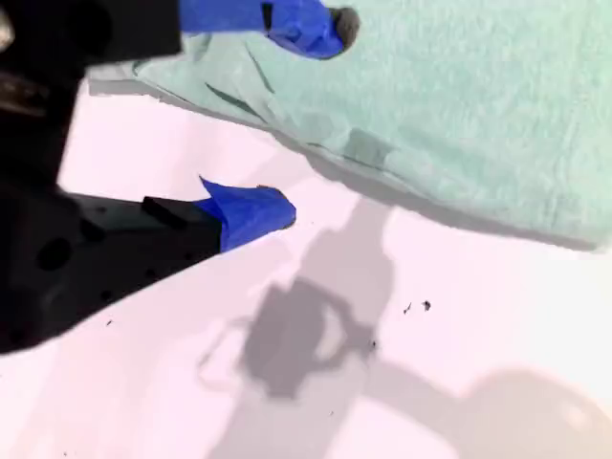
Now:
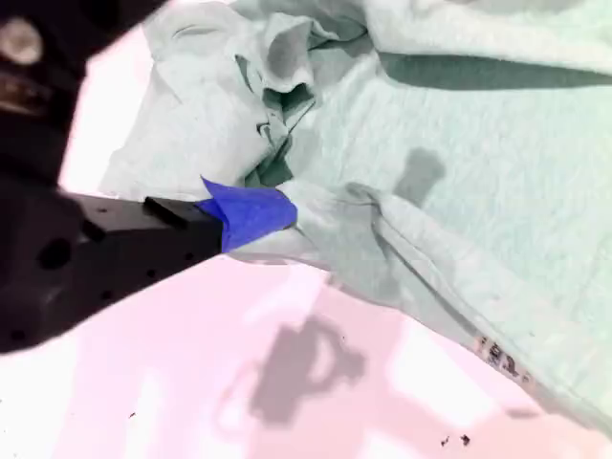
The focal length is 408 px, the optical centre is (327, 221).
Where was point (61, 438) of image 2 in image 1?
[22, 371]
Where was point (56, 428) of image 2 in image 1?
[17, 362]
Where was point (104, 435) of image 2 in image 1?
[65, 365]
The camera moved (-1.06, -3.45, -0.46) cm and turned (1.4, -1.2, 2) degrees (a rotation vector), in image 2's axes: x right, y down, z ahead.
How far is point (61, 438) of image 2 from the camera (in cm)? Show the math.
Match in image 1: (22, 371)
Lens distortion: too large to triangulate
Estimated depth ≈ 25.8 cm
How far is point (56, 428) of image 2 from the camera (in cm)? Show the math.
Match in image 1: (17, 362)
Lens distortion: too large to triangulate
Estimated depth ≈ 26.1 cm
